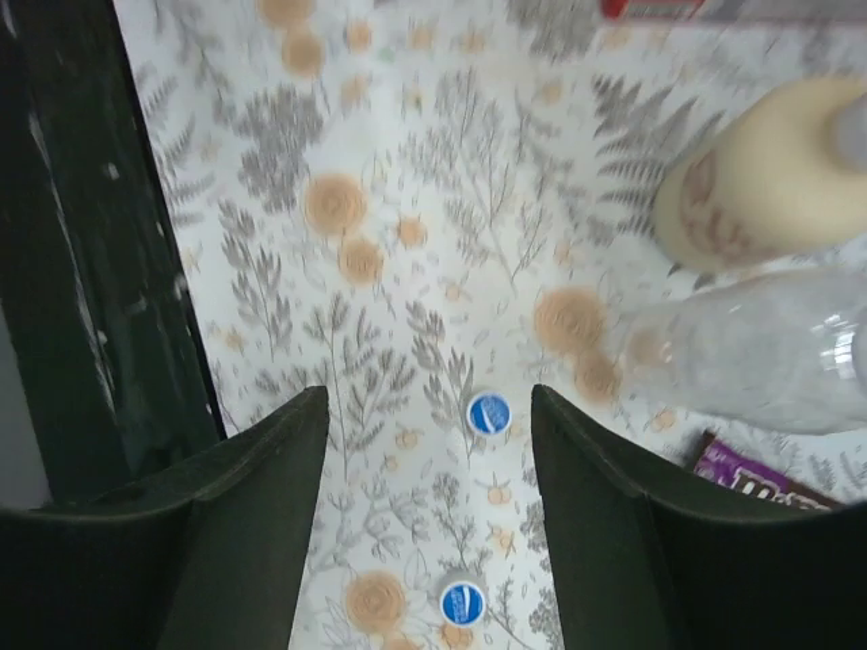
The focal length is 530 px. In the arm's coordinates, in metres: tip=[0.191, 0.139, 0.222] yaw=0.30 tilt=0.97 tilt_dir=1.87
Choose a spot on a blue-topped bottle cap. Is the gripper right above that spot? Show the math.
Blue-topped bottle cap: at (489, 413)
Spot straight below the gripper: (433, 391)
Offset right in the image ≈ 0.035 m
Offset up in the image ≈ -0.014 m
Image right, in the arm's axes = (cos(yaw), sin(yaw)) = (cos(0.30), sin(0.30)) = (0.955, 0.296)
Image up, in the arm's axes = (-sin(yaw), cos(yaw)) = (-0.296, 0.955)
Move = offset right * image right + offset up * image up = 0.035 * (0.955, 0.296) + (-0.014) * (-0.296, 0.955) = (0.038, -0.003) m
Goal = tip + move = (0.191, 0.139) + (0.038, -0.003) = (0.229, 0.136) m
Length of the move = sqrt(0.038^2 + (-0.003)^2) = 0.038 m
Lined up (within 0.02 m)? 0.038 >= 0.02, so no
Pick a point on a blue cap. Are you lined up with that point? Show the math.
Blue cap: at (462, 603)
Spot straight below the gripper: (433, 391)
Offset right in the image ≈ 0.019 m
Offset up in the image ≈ -0.131 m
Image right, in the arm's axes = (cos(yaw), sin(yaw)) = (cos(0.30), sin(0.30)) = (0.955, 0.296)
Image up, in the arm's axes = (-sin(yaw), cos(yaw)) = (-0.296, 0.955)
Move = offset right * image right + offset up * image up = 0.019 * (0.955, 0.296) + (-0.131) * (-0.296, 0.955) = (0.057, -0.119) m
Goal = tip + move = (0.191, 0.139) + (0.057, -0.119) = (0.248, 0.020) m
Length of the move = sqrt(0.057^2 + (-0.119)^2) = 0.132 m
Lined up (within 0.02 m)? 0.132 >= 0.02, so no
